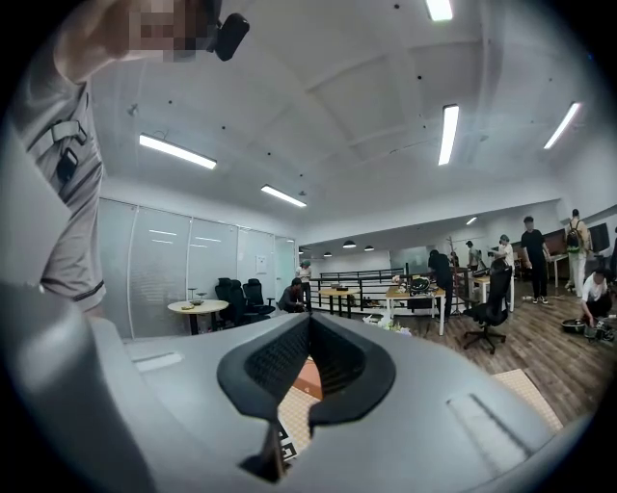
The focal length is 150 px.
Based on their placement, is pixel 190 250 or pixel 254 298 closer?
pixel 190 250

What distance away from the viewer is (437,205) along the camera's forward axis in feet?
9.141

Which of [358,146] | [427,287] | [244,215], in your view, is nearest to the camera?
[427,287]

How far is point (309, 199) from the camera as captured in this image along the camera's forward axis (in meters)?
4.625

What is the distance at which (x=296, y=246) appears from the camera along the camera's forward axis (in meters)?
5.076

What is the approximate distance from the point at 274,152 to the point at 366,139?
200.4cm

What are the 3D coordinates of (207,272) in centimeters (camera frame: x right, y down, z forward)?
(-217.6, 62.7, 267.0)

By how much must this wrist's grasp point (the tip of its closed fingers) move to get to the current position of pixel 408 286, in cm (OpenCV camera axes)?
(190.1, 78.9, 236.4)

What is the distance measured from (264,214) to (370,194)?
10.202 ft

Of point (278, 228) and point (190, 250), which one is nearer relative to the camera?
point (190, 250)

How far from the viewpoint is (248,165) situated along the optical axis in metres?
3.038

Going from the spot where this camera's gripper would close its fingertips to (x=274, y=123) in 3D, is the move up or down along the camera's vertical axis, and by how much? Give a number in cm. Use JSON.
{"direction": "up", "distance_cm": 223.1}

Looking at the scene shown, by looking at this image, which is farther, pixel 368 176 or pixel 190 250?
pixel 368 176

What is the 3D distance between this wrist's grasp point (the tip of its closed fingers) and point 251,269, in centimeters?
381.9

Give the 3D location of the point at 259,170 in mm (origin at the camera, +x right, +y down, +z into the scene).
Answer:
(-1266, -1799, 3286)

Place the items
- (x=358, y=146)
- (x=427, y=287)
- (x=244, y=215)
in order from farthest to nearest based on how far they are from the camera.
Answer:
(x=244, y=215) > (x=358, y=146) > (x=427, y=287)

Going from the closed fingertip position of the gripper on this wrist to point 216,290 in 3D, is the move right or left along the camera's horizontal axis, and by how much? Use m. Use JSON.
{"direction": "left", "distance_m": 1.896}

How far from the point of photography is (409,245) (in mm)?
7257

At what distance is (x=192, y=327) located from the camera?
70.22 inches

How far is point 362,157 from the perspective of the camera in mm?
3086

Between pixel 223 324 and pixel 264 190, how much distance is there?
113.81 inches

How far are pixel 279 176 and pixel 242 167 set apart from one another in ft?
3.152

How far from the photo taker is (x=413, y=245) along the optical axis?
23.432 feet

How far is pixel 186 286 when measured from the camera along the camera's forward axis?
7.470 ft

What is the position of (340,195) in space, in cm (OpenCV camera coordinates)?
(92.3, -146.9, 433.4)

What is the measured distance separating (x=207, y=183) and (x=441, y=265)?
5.503 m

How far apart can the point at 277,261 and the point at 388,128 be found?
169.65 inches
